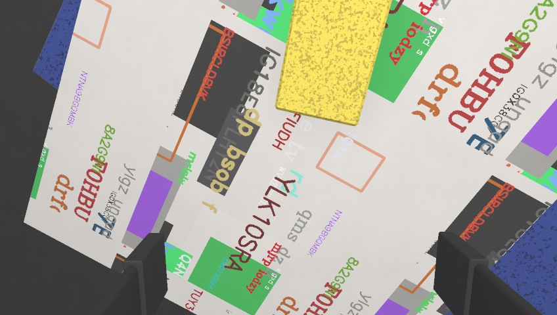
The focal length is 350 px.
The gripper tips — how far from the sponge?
=> about 14.0 cm
How far must the jaws travel forward to reach the level of the surface at (538, 52)?
=> about 11.7 cm
in gripper-cam coordinates, is the surface at (471, 50) an up move or a down move?
=> up
How far should the end effector advance along its axis to be level with the surface at (253, 211)?
=> about 16.8 cm
How far to the left or right of where the gripper is pointing is the surface at (471, 50)?
=> right by 12.7 cm
What's the sideways correction so the jaws line up with the surface at (253, 211)?
=> left by 3.1 cm
Lateral offset direction of the surface at (538, 52) relative to the TCP: left or right?
=> right
